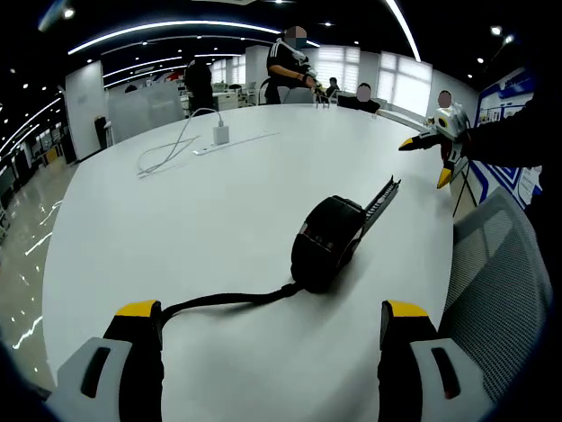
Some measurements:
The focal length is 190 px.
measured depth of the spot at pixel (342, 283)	18.9 cm.
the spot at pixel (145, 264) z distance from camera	18.8 cm.
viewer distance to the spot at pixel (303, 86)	138.2 cm.
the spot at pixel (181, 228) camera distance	24.3 cm.
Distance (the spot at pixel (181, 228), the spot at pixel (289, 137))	46.0 cm.
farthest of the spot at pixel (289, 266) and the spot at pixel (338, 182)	The spot at pixel (338, 182).
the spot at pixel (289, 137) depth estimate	58.2 cm.
